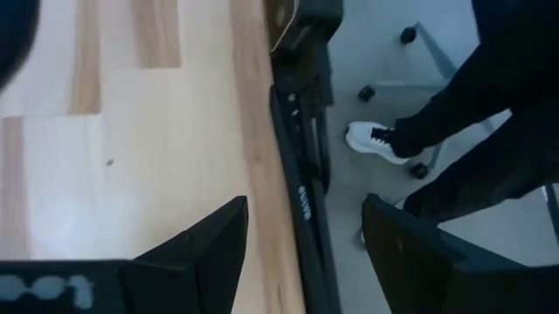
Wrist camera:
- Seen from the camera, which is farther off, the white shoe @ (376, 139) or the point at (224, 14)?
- the white shoe @ (376, 139)
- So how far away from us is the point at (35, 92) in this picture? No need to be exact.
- about 14 centimeters
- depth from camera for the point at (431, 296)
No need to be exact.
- about 7 centimeters
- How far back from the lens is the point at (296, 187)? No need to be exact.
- about 16 centimeters
